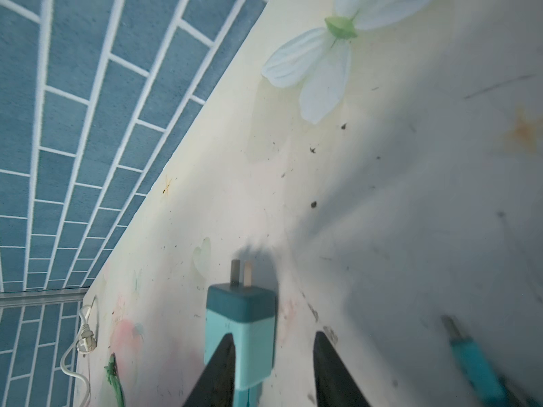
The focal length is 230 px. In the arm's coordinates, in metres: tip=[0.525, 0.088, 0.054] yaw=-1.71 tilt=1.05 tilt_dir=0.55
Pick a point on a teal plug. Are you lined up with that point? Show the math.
Teal plug: pixel (241, 306)
Going straight down, the gripper lands at: (317, 331)
Error right in the picture ≈ -0.029 m
Error up in the picture ≈ 0.011 m
Picture right, in the arm's axes = (cos(yaw), sin(yaw)) = (cos(-1.71), sin(-1.71)) = (-0.139, -0.990)
Picture up, in the arm's axes = (-sin(yaw), cos(yaw)) = (0.990, -0.139)
Move = error right * picture right + error up * picture up = -0.029 * (-0.139, -0.990) + 0.011 * (0.990, -0.139) = (0.015, 0.027) m
Target = tip + move = (0.525, 0.088) + (0.015, 0.027) = (0.540, 0.115) m
Length of the move = sqrt(0.015^2 + 0.027^2) = 0.031 m
Lined up (within 0.02 m)? 0.031 >= 0.02, so no
